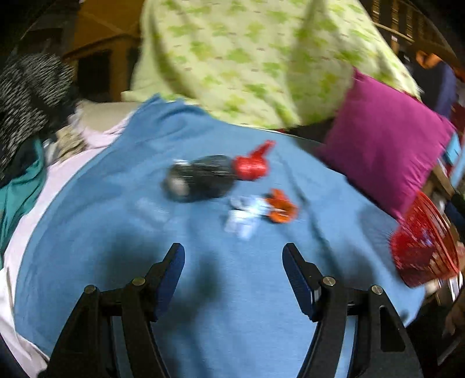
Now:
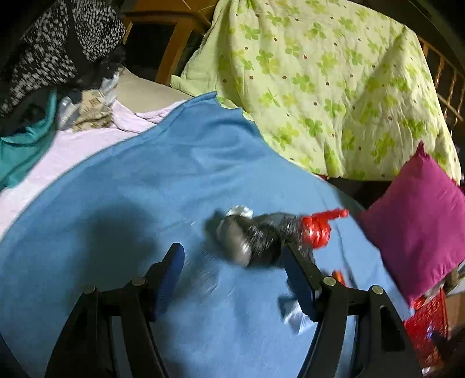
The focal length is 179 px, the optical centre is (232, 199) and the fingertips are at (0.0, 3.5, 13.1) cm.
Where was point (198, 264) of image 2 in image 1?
[154, 204]
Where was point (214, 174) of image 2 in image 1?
[167, 151]
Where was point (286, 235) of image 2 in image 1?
[212, 167]
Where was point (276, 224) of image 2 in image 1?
[205, 164]
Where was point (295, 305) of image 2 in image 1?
[233, 218]
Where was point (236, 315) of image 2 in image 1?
[188, 233]
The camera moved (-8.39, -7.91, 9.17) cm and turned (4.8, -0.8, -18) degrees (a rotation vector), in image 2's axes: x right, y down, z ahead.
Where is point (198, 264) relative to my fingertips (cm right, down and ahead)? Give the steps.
Match in image 1: (154, 204)
Lens distortion: too large to triangulate
Depth by eye ≈ 19.3 cm
Right of the camera ≈ -3.9 cm
Down from the camera ≈ 7.4 cm
Offset = (right, down, depth) - fingertips = (-3.9, 7.4, 19.3) - (0.0, 3.5, 13.1) = (-3.9, 3.9, 6.2) cm
Is that point where the fingertips would close? no
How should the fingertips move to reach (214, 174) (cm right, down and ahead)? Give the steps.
Match in image 1: (167, 151)
Lens distortion: too large to triangulate
Depth by eye ≈ 33.0 cm
Right of the camera = (x - centre x) · depth / focal length = (214 - 232) · 33.0 / 179 = -3.3 cm
Down from the camera = (y - centre y) · depth / focal length = (174 - 199) · 33.0 / 179 = -4.6 cm
Offset = (right, down, depth) - fingertips = (-3.3, -4.6, 33.0) - (0.0, 3.5, 13.1) = (-3.3, -8.1, 19.9) cm
Is that point where the fingertips would close? no
